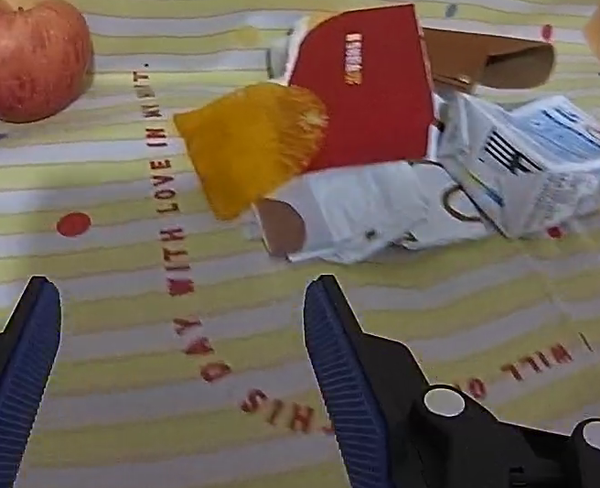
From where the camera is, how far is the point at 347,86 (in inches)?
10.81

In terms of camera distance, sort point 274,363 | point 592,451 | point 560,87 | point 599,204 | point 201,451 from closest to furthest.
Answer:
1. point 592,451
2. point 201,451
3. point 274,363
4. point 599,204
5. point 560,87

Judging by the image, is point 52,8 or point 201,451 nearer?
point 201,451

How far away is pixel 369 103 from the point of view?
0.262 metres

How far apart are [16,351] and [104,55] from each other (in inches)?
10.86

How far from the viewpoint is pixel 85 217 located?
23.4 centimetres

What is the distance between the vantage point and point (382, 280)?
0.759ft

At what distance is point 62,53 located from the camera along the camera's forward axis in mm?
253

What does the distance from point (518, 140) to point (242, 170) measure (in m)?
0.127

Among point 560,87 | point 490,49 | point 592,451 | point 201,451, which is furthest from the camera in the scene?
point 560,87

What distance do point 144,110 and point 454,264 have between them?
0.177 metres

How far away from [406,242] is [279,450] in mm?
106

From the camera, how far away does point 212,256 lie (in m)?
0.228

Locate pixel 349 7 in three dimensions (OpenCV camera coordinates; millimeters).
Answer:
(39, -159, 364)

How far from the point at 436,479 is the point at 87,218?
200 millimetres

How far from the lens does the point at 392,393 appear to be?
3.51 inches

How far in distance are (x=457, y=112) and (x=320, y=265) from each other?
106mm

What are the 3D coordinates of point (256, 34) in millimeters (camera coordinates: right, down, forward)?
(-26, -135, 348)

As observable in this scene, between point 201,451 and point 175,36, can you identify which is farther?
point 175,36

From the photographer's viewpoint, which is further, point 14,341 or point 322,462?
point 322,462

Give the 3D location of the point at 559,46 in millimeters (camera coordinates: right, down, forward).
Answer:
(247, -166, 459)

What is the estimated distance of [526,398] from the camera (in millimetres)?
200

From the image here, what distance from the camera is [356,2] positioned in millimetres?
362
